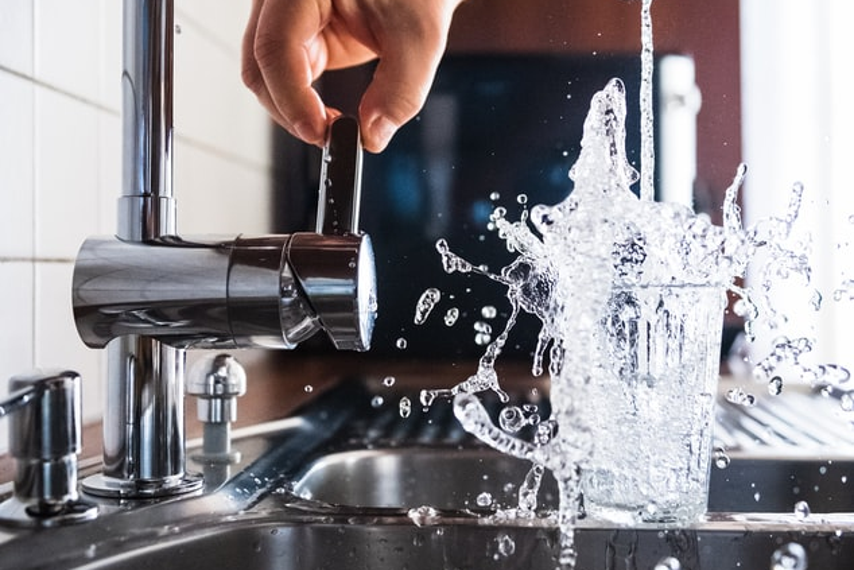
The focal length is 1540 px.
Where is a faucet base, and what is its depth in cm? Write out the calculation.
Location: (142, 487)
Edge pixels: (82, 488), (201, 485)
Span in pixels = √((201 − 82)² + (488 − 485)²) = 119 px
Actual span ≈ 5.4 cm
Distance = focal length × actual span ÷ span in pixels = 1540 × 5.4 ÷ 119 = 69.9 cm
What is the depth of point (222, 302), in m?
0.670
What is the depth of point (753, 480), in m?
0.924
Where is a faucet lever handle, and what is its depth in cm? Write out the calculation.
Location: (341, 178)
Edge pixels: (336, 235), (345, 116)
Span in pixels = √((345 − 336)² + (235 − 116)²) = 119 px
Actual span ≈ 5.5 cm
Distance = focal length × actual span ÷ span in pixels = 1540 × 5.5 ÷ 119 = 71.2 cm
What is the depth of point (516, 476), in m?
0.931
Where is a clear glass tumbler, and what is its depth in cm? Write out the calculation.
Location: (652, 403)
Edge pixels: (636, 522), (671, 285)
Span in pixels = √((671 − 636)² + (522 − 285)²) = 240 px
Actual span ≈ 11.5 cm
Distance = focal length × actual span ÷ span in pixels = 1540 × 11.5 ÷ 240 = 73.8 cm
